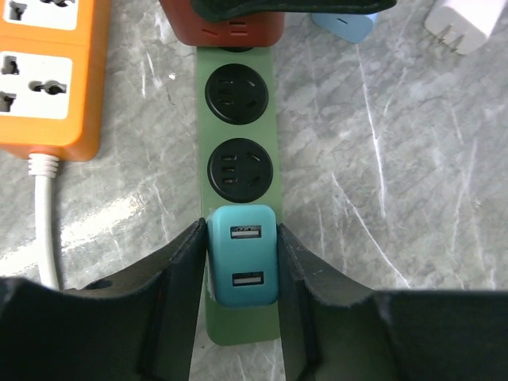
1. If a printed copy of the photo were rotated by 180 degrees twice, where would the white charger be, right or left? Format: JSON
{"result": "right"}
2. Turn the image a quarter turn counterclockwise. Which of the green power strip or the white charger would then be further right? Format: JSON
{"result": "the green power strip"}
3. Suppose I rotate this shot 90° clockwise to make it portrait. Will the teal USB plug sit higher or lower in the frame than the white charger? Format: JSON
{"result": "higher"}
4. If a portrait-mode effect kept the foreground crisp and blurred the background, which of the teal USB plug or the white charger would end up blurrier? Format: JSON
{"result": "the white charger"}
